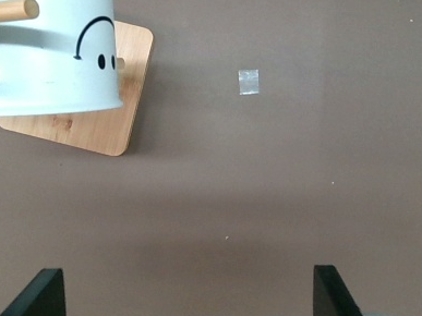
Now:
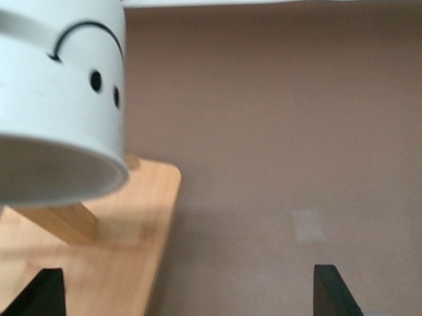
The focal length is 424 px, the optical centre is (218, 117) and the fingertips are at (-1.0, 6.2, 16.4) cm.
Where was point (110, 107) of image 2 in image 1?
[111, 74]
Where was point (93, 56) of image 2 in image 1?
[98, 44]
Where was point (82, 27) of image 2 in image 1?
[89, 27]
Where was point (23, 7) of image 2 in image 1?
[54, 25]
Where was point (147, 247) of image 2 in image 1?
[129, 93]
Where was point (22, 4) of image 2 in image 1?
[53, 23]
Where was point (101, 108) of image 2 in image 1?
[107, 79]
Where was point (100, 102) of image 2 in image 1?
[106, 76]
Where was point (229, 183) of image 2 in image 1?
[191, 43]
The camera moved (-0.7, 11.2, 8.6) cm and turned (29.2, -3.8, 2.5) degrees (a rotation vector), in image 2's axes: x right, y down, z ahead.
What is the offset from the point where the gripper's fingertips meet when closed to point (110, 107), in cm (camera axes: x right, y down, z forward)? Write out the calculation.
Match in image 1: (111, 74)
Lens distortion: small
Corrected for the turn = (111, 74) rotated by (-29.2, 3.8, -2.5) degrees = (136, 304)
Shift in y = 304 − 107 = 197 px
Pixels from centre = 304 − 117 = 187 px
Depth = (focal length × move down − pixels from centre × move ahead) ÷ shift = (424 × 11.2 − 187 × 8.6) ÷ 197 = (4748.8 − 1608.2) ÷ 197 = 3140.6 ÷ 197 = 15.9 cm
Right of the camera = (x − centre x) × depth ÷ focal length = (110 − 218) × 15.9 ÷ 424 = -4.0 cm
Down from the camera = (y − centre y) × depth ÷ focal length = (107 − 117) × 15.9 ÷ 424 = -0.4 cm
From the fingertips = (right, down, depth) − fingertips = (-4.0, -0.4, 15.9) − (-1.0, 6.2, 16.4) = (-3.0, -6.6, -0.5) cm
Is that point where the fingertips would close? no
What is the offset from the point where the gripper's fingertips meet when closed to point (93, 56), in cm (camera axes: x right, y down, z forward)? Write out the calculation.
Match in image 1: (98, 44)
Lens distortion: small
Corrected for the turn = (98, 44) rotated by (-29.2, 3.8, -2.5) degrees = (125, 271)
Shift in y = 271 − 56 = 215 px
Pixels from centre = 271 − 117 = 154 px
Depth = (focal length × move down − pixels from centre × move ahead) ÷ shift = (424 × 11.2 − 154 × 8.6) ÷ 215 = (4748.8 − 1324.4) ÷ 215 = 3424.4 ÷ 215 = 15.9 cm
Right of the camera = (x − centre x) × depth ÷ focal length = (93 − 218) × 15.9 ÷ 424 = -4.7 cm
Down from the camera = (y − centre y) × depth ÷ focal length = (56 − 117) × 15.9 ÷ 424 = -2.3 cm
From the fingertips = (right, down, depth) − fingertips = (-4.7, -2.3, 15.9) − (-1.0, 6.2, 16.4) = (-3.7, -8.5, -0.5) cm
Is that point where the fingertips would close? no
